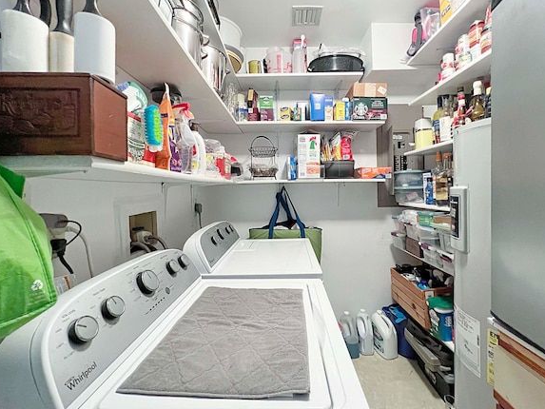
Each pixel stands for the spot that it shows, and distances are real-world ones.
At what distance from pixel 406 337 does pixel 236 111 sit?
212cm

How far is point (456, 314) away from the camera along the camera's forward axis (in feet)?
4.22

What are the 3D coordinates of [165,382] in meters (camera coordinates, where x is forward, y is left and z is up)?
(0.53, 0.20, -0.33)

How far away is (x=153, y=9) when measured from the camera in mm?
785

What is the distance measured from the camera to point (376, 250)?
2.43 m

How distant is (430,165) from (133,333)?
88.4 inches

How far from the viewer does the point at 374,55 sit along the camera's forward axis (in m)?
2.11

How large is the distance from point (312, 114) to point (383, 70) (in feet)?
2.06

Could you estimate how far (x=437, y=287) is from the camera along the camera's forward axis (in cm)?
187

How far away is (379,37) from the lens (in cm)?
212

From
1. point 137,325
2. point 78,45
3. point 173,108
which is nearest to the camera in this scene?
point 78,45

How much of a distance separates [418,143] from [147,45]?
5.61ft

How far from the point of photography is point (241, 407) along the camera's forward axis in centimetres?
47

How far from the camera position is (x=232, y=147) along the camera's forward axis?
8.14 ft

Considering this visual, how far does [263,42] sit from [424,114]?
56.7 inches

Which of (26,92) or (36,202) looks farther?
(36,202)

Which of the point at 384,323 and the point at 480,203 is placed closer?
the point at 480,203

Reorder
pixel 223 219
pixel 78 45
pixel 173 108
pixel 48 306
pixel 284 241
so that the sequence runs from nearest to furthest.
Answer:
pixel 48 306, pixel 78 45, pixel 173 108, pixel 284 241, pixel 223 219

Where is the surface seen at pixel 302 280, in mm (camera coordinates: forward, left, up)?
(1134, -123, -303)

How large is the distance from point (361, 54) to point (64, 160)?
2.28 meters

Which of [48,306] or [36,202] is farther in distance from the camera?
[36,202]

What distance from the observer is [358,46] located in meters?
2.37

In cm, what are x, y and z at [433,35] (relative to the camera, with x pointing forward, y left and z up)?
(175, -99, 104)
